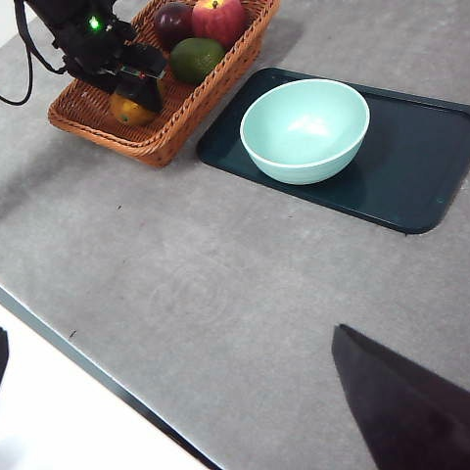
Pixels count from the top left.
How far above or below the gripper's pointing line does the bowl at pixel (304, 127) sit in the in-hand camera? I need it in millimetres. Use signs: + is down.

-5

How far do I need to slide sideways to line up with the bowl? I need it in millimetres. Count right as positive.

147

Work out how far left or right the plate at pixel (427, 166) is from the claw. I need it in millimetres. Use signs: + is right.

247

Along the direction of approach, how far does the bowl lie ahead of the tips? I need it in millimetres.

391

